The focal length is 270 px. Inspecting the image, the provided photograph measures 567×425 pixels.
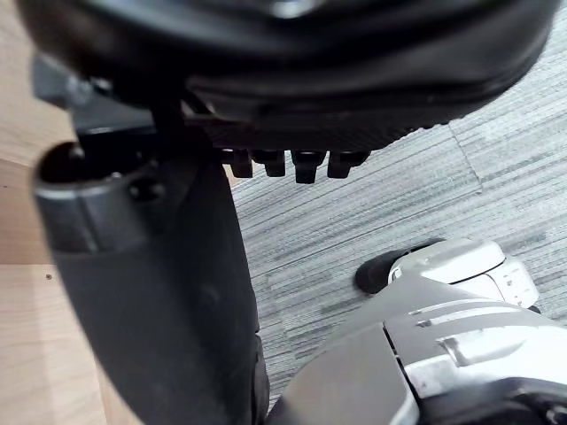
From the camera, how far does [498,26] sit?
0.142ft

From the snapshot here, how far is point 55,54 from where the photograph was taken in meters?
0.045

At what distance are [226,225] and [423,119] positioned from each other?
0.054 meters

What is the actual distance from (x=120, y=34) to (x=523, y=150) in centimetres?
68.0

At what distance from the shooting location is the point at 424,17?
0.135 ft

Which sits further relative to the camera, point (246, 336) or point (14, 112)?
point (14, 112)

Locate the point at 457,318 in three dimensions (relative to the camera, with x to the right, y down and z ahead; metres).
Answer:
(0.073, 0.045, 0.116)

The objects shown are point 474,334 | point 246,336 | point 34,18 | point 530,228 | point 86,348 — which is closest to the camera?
point 34,18

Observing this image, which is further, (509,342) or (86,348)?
(86,348)

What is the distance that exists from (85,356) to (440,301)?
31.95 inches

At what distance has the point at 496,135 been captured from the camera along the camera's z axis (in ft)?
1.743

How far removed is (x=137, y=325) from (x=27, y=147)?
38.3 centimetres

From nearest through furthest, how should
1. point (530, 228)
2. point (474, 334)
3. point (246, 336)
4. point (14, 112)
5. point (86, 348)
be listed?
point (246, 336) → point (474, 334) → point (14, 112) → point (530, 228) → point (86, 348)

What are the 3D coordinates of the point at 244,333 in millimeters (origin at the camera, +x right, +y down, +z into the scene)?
(-12, 34, 76)

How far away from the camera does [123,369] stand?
0.060m

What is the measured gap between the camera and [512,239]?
50.5cm

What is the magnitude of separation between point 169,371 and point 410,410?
75mm

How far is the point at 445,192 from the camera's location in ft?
1.787

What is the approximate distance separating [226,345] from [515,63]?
0.287 feet

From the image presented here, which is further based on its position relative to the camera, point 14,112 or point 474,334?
point 14,112

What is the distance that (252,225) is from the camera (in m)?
0.667

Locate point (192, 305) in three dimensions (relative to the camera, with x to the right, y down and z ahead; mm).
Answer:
(-20, 19, 57)

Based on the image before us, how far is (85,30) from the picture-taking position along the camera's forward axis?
1.59 inches
